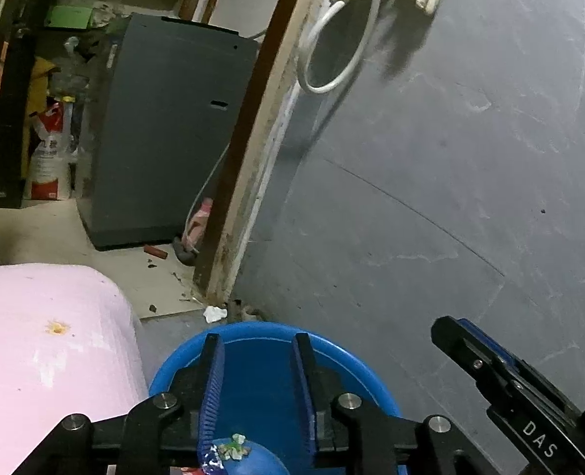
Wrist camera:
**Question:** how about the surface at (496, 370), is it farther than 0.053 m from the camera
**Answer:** yes

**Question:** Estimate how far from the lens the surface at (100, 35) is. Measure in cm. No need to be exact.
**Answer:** 94 cm or so.

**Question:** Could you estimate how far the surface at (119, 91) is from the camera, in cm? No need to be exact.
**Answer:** 74 cm, roughly.

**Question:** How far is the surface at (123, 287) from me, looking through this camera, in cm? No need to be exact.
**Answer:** Somewhere near 88 cm.

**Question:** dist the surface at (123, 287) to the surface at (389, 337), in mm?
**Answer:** Around 818 mm, point to point.

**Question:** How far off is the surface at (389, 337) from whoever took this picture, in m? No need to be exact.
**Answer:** The camera is 0.65 m from the surface at (389, 337).

